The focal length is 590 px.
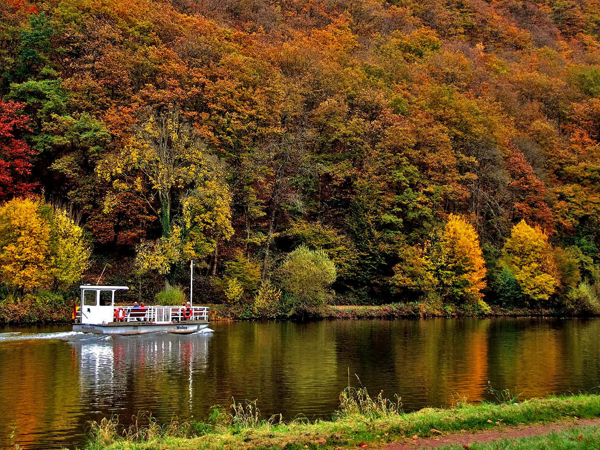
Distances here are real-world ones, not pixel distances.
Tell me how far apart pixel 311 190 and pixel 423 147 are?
1401 cm

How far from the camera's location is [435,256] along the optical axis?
200 feet

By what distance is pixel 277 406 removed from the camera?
18.9 meters

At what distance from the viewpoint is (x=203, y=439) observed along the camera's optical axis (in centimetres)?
1286

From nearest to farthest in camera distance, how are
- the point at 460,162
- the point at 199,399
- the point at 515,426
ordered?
the point at 515,426 → the point at 199,399 → the point at 460,162

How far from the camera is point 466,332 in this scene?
43282mm

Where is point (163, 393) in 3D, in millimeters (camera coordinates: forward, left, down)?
(20710, 4809, 5965)

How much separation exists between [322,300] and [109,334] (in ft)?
66.8

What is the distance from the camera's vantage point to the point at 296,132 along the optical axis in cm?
6613

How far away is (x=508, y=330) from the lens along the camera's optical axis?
44862 mm

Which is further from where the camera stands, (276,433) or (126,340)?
(126,340)

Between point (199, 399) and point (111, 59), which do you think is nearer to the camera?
point (199, 399)

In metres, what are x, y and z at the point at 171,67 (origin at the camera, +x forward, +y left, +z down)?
(59.54, 13.03, -15.96)

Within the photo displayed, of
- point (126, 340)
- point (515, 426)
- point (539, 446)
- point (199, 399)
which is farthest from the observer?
point (126, 340)

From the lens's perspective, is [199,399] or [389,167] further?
[389,167]

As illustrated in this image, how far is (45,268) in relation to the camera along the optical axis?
4529cm

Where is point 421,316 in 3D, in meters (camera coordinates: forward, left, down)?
(57.87, -11.83, 8.92)

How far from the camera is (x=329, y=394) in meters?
20.8

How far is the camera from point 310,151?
68.0 metres

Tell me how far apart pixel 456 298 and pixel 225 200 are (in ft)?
86.2

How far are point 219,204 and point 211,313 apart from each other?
9507mm

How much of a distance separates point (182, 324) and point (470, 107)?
49202 mm

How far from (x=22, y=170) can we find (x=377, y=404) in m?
46.3
